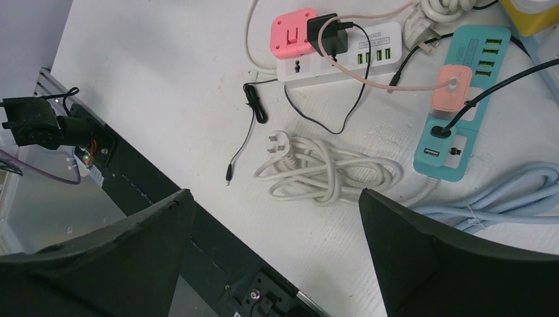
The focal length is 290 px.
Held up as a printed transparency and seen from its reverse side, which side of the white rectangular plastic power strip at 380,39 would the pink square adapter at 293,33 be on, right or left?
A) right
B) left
A
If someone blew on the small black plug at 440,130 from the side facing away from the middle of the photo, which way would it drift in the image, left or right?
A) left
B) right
A
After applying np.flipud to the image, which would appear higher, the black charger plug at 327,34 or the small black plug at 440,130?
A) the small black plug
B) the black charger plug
A
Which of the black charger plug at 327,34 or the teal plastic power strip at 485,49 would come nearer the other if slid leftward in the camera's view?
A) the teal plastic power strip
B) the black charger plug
A
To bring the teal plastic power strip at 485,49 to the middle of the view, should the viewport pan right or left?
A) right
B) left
A
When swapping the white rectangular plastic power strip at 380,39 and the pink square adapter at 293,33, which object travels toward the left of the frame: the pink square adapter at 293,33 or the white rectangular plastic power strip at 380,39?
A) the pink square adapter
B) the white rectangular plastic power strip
B
